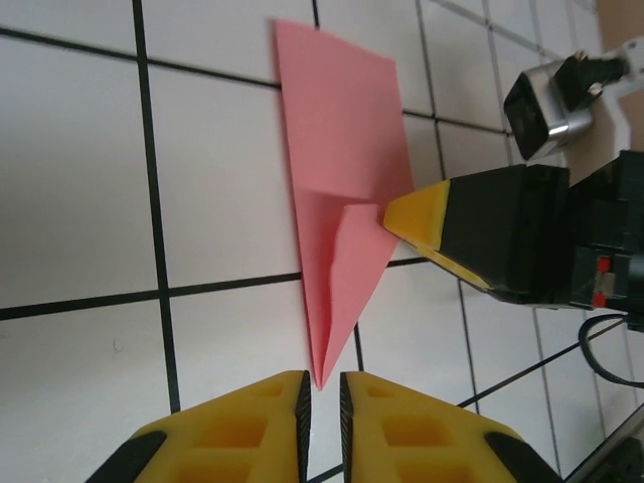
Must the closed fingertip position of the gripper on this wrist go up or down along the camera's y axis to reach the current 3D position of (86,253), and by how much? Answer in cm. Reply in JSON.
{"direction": "up", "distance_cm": 3.1}

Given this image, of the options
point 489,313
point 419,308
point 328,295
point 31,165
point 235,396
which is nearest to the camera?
point 235,396

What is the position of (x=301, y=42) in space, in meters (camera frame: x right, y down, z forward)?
(-0.011, -0.113, 0.222)

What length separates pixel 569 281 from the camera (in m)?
0.160

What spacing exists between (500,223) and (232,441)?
15.6 cm

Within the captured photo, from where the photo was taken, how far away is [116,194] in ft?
0.515

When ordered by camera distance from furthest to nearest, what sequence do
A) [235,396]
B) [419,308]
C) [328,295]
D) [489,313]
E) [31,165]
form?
[489,313] > [419,308] > [328,295] > [31,165] > [235,396]

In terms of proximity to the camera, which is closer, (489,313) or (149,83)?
(149,83)

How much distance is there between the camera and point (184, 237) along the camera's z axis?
0.171 metres

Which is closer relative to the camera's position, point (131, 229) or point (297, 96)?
point (131, 229)

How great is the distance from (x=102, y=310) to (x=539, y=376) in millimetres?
333

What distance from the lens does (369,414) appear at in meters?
0.069

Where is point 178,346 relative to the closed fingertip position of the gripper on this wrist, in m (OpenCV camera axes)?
(-0.060, 0.008, 0.070)

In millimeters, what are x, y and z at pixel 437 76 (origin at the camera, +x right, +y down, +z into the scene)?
(88, -125, 297)

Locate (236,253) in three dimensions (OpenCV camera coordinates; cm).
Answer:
(-3.8, 0.4, 18.4)

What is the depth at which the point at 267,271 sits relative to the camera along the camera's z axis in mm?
192

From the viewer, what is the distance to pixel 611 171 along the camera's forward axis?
16.3 centimetres

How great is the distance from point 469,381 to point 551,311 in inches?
5.49

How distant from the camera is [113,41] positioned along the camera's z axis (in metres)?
0.163

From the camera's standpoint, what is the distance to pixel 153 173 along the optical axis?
0.166 m

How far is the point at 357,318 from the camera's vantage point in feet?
0.726

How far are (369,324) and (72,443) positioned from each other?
14.7 centimetres

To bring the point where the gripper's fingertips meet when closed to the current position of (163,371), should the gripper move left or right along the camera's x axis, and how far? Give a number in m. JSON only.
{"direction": "left", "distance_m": 0.064}

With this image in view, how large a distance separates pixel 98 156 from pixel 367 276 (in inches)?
5.73

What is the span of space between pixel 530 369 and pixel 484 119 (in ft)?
0.688

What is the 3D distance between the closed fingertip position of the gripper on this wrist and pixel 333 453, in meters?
0.129

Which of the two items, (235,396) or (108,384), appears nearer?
(235,396)
